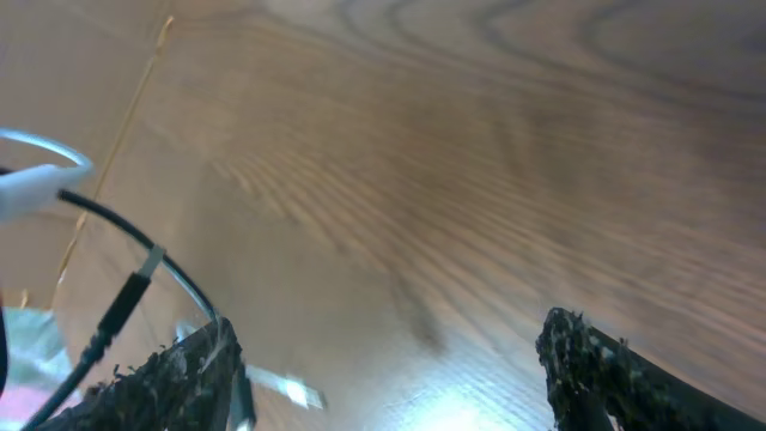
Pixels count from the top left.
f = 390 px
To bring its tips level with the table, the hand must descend 20.2 cm.
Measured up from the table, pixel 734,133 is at 0.0 cm.
